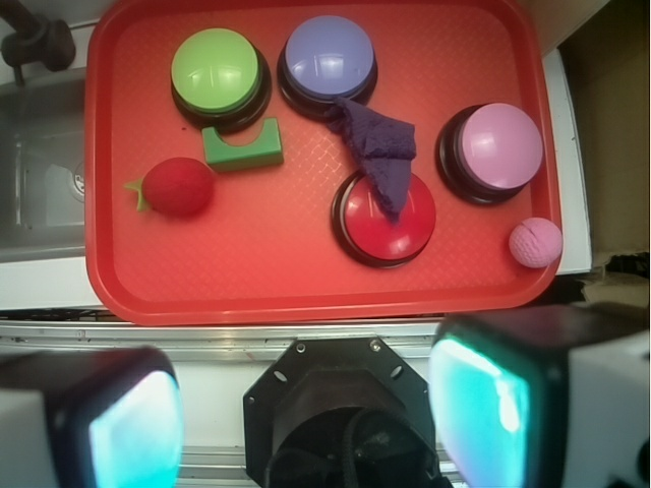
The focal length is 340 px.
Question: Tell me the distance from the viewpoint to the green button at <216, 66>.
Answer: approx. 257 mm

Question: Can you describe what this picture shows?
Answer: A red tray holds four colorful push buttons, a purple cloth, a green block, a red toy with a green stem and a small pink ball, with the robot's gripper visible at the bottom.

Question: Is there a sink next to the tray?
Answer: Yes, on the left

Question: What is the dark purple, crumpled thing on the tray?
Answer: A piece of cloth

Question: Give me the direct distance from the green button at <216, 66> to the pink crocheted ball at <535, 242>.
Answer: approx. 294 mm

